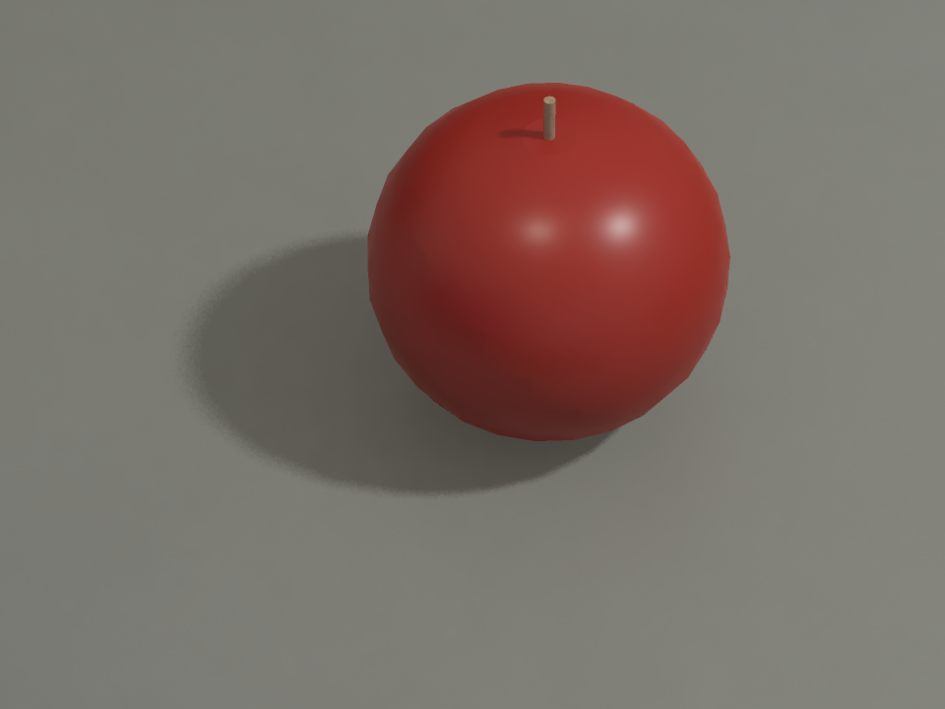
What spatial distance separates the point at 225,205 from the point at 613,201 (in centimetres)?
14.0

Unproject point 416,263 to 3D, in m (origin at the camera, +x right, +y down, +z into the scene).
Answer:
(-0.012, -0.019, 0.504)

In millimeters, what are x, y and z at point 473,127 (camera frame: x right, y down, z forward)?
(0, -49, 511)

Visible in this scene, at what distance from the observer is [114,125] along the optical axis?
2.046ft

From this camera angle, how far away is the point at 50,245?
59.3 cm

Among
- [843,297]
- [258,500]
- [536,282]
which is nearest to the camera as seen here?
[536,282]

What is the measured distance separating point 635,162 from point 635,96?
5.04 inches

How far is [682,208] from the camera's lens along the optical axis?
1.658ft

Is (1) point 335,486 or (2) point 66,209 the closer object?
(1) point 335,486

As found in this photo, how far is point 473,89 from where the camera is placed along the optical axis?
63.2cm

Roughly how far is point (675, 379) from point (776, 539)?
0.140 ft

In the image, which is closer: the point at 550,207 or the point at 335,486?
the point at 550,207

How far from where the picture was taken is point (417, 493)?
53.5 cm

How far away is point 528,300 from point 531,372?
17mm

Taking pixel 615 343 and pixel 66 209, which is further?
pixel 66 209

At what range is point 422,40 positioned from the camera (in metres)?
0.646

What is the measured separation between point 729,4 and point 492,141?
6.73 inches

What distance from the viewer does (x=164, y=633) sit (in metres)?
0.509

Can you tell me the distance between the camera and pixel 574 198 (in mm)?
495

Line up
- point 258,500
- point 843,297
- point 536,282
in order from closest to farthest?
point 536,282 < point 258,500 < point 843,297

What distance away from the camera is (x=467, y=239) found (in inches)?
19.56

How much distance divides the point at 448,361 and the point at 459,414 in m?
0.020

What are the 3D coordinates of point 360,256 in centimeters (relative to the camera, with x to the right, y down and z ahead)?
(-2.8, -2.4, 58.8)
